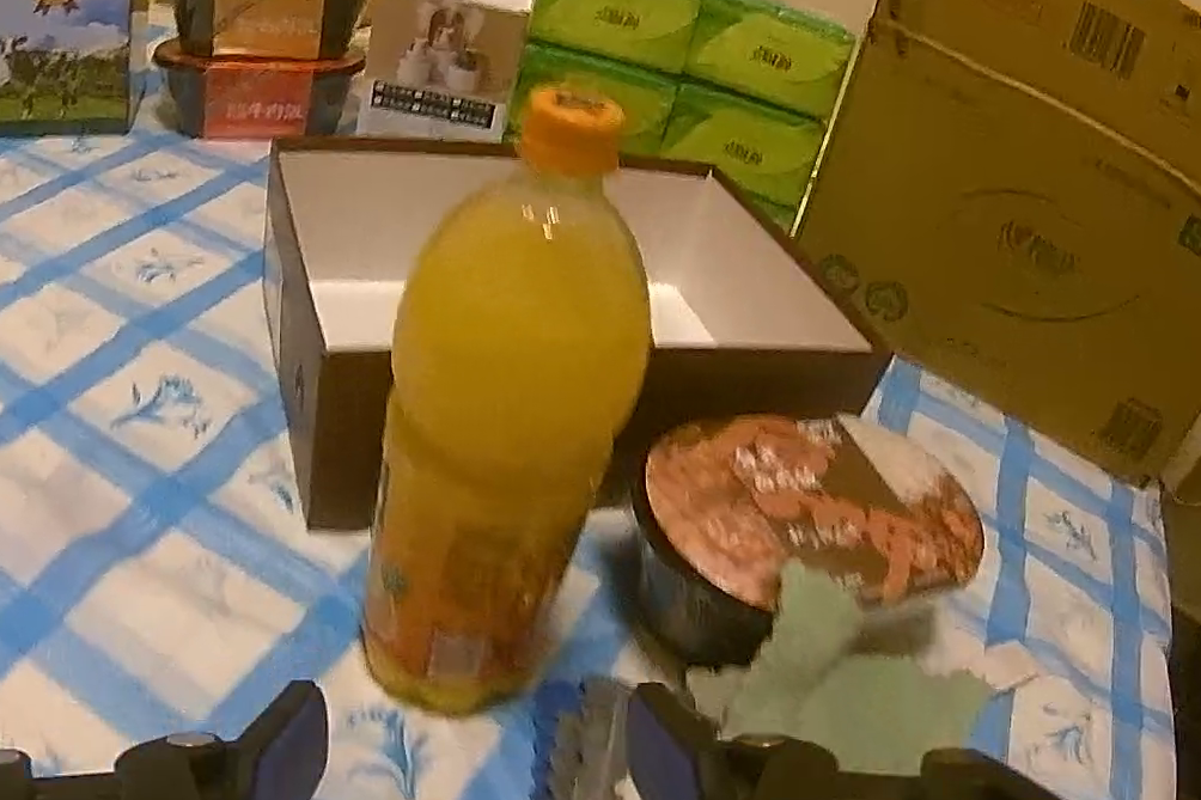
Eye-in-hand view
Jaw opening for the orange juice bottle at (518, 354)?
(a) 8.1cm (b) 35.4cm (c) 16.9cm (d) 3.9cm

(a) 8.1cm

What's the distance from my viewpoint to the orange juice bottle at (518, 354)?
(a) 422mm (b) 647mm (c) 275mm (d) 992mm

(c) 275mm

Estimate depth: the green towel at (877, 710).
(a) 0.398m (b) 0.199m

(a) 0.398m

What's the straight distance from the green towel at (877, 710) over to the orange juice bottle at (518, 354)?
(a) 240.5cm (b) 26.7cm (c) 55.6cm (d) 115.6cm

(b) 26.7cm

